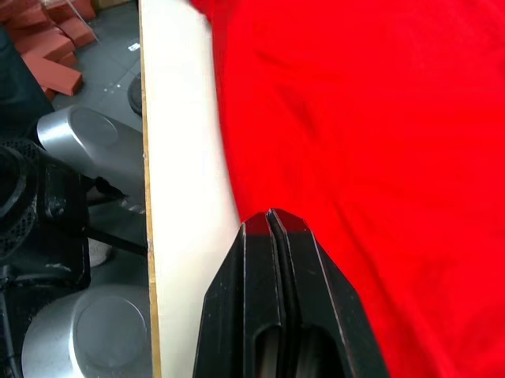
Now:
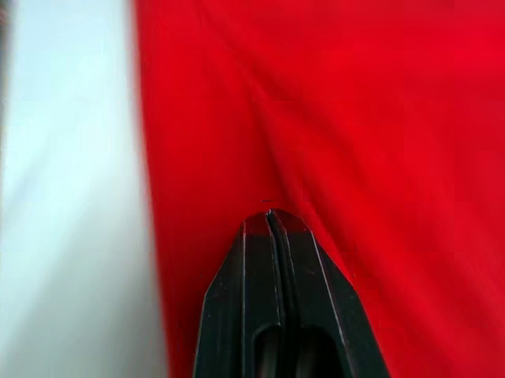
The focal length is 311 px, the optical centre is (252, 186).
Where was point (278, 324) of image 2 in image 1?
on the gripper
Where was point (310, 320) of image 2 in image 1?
on the gripper
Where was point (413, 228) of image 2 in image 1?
out of view
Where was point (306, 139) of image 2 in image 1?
[410, 216]
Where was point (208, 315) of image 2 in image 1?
on the gripper
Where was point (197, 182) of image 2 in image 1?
hidden
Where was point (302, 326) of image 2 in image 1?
on the gripper
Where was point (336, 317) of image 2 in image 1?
on the gripper
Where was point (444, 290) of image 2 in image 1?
out of view
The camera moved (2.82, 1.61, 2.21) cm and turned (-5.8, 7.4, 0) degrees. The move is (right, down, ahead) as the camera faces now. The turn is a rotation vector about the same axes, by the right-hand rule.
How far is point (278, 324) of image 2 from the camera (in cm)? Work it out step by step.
Same point in image 1: it moves with the camera, so can't triangulate
Depth by eye ≈ 5.5 cm
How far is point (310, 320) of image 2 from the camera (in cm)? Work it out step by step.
Same point in image 1: it moves with the camera, so can't triangulate
Depth by eye ≈ 5.5 cm
